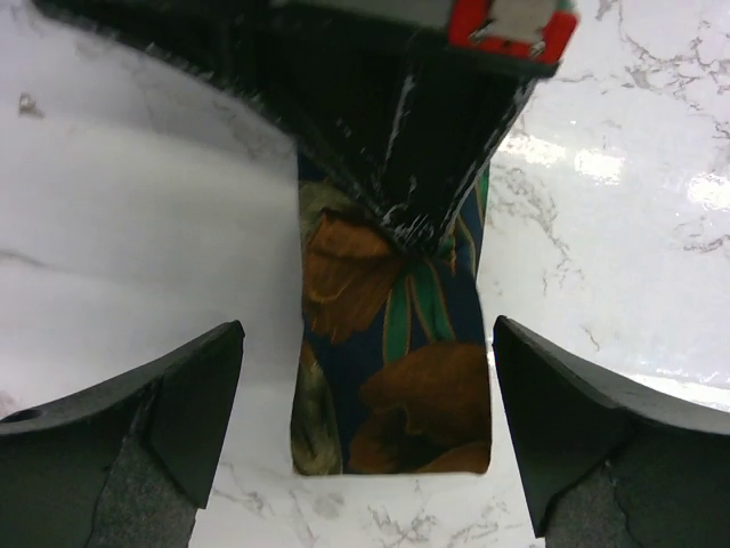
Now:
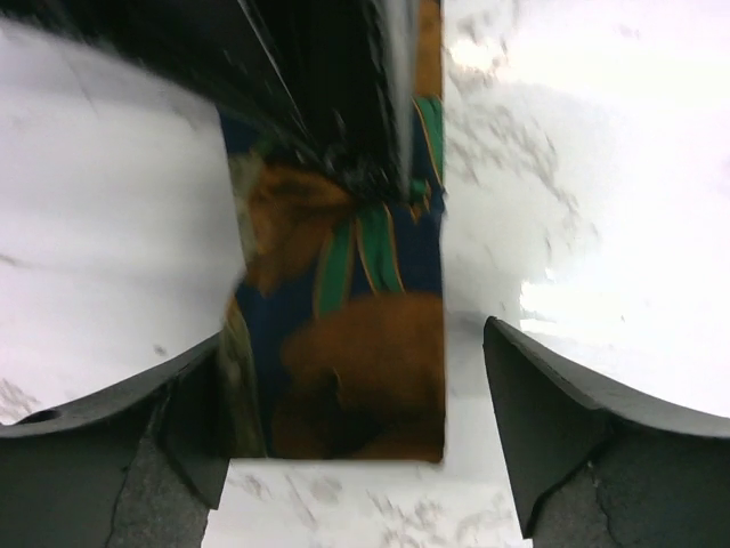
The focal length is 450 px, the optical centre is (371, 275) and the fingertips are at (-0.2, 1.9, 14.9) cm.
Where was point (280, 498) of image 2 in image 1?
[280, 514]
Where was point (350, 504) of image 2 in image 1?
[351, 519]
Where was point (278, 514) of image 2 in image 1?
[277, 530]
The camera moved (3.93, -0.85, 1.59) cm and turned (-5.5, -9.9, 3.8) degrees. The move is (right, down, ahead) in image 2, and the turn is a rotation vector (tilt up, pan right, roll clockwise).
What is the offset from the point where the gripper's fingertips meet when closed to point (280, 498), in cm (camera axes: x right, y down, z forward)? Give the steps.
Same point in image 1: (280, 514)
Lens distortion: small
Corrected for the turn = (280, 514) rotated by (5.5, 9.9, -3.8) degrees = (375, 460)
Disparity in x = 375 - 280 = 95 px
Pixels from centre = 375 - 371 = 4 px
Depth = (focal length * move right - pixels from centre * move ahead) / disparity = (450 * 3.93 - 4 * 1.59) / 95 = (1768.5 - 6.36) / 95 = 1762.14 / 95 = 18.5 cm
Right of the camera = (x - centre x) * depth / focal length = (280 - 371) * 18.5 / 450 = -3.7 cm
Down from the camera = (y - centre y) * depth / focal length = (498 - 275) * 18.5 / 450 = 9.2 cm
Offset = (right, down, depth) - fingertips = (-3.7, 9.2, 18.5) - (-0.2, 1.9, 14.9) = (-3.5, 7.3, 3.6) cm
Between the fingers? no
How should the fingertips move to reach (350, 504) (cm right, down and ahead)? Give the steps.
Same point in image 1: (351, 519)
Lens distortion: small
Corrected for the turn = (351, 519) rotated by (5.5, 9.9, -3.8) degrees = (443, 466)
Disparity in x = 443 - 350 = 93 px
Pixels from centre = 443 - 371 = 72 px
Depth = (focal length * move right - pixels from centre * move ahead) / disparity = (450 * 3.93 - 72 * 1.59) / 93 = (1768.5 - 114.48) / 93 = 1654.02 / 93 = 17.8 cm
Right of the camera = (x - centre x) * depth / focal length = (350 - 371) * 17.8 / 450 = -0.8 cm
Down from the camera = (y - centre y) * depth / focal length = (504 - 275) * 17.8 / 450 = 9.1 cm
Offset = (right, down, depth) - fingertips = (-0.8, 9.1, 17.8) - (-0.2, 1.9, 14.9) = (-0.6, 7.2, 2.9) cm
Between the fingers? no
